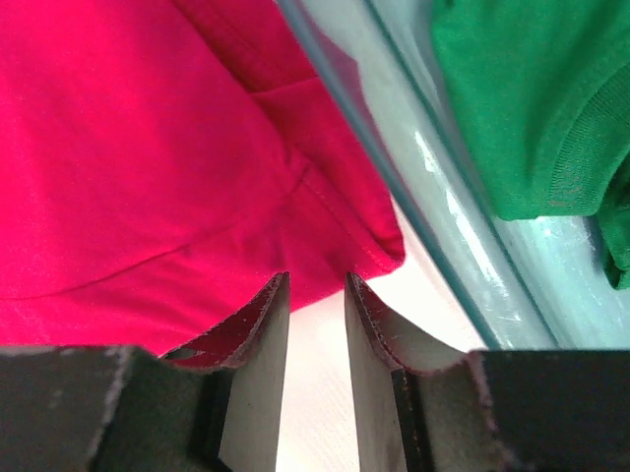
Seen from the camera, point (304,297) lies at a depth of 18.4 cm.
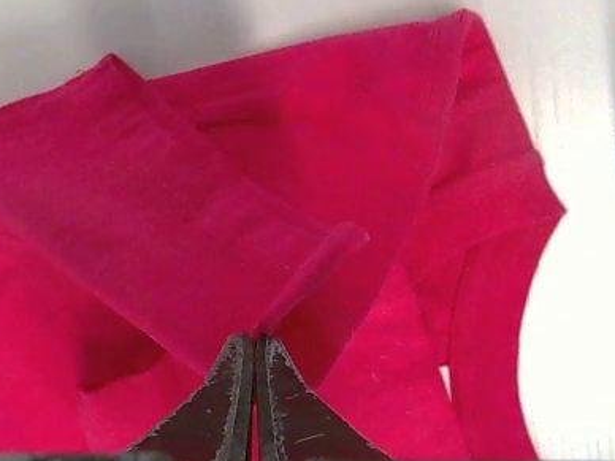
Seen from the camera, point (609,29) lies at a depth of 25.4 cm.
